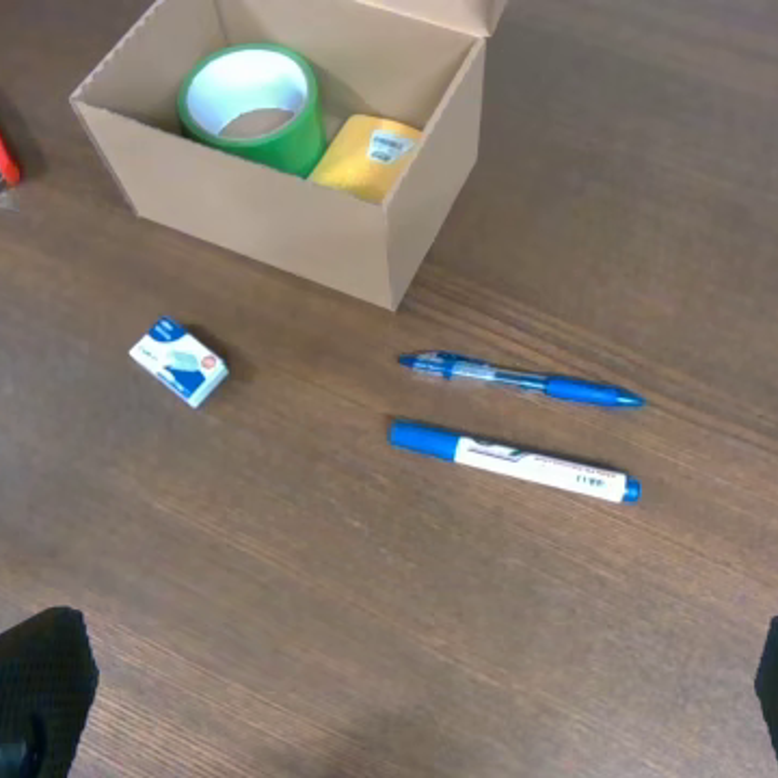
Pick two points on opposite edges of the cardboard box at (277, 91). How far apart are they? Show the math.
Physical size ≈ 21.9 cm
Edge pixels: (127, 35), (471, 164)
Apparent size = √((471 − 127)² + (164 − 35)²) = 367 px
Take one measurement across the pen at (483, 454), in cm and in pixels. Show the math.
Physical size ≈ 14.0 cm
Edge pixels: (389, 431), (639, 493)
Apparent size = √((639 − 389)² + (493 − 431)²) = 258 px
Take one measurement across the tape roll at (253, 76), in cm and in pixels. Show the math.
Physical size ≈ 9.2 cm
Edge pixels: (189, 76), (320, 122)
Apparent size = √((320 − 189)² + (122 − 76)²) = 139 px
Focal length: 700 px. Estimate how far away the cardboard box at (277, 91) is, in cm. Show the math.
Depth = focal length × physical size / apparent size = 700 × 21.9 / 367 = 41.8 cm
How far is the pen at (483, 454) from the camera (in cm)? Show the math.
Depth = focal length × physical size / apparent size = 700 × 14.0 / 258 = 38.0 cm
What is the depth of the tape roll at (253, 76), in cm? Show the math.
Depth = focal length × physical size / apparent size = 700 × 9.2 / 139 = 46.3 cm
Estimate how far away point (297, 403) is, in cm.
41.5
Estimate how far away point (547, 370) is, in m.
0.421
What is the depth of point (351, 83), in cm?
46.8
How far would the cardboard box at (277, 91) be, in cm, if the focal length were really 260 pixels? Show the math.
Depth = focal length × physical size / apparent size = 260 × 21.9 / 367 = 15.5 cm
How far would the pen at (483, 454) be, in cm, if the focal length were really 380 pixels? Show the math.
Depth = focal length × physical size / apparent size = 380 × 14.0 / 258 = 20.6 cm
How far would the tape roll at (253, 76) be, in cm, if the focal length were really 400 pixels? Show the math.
Depth = focal length × physical size / apparent size = 400 × 9.2 / 139 = 26.5 cm
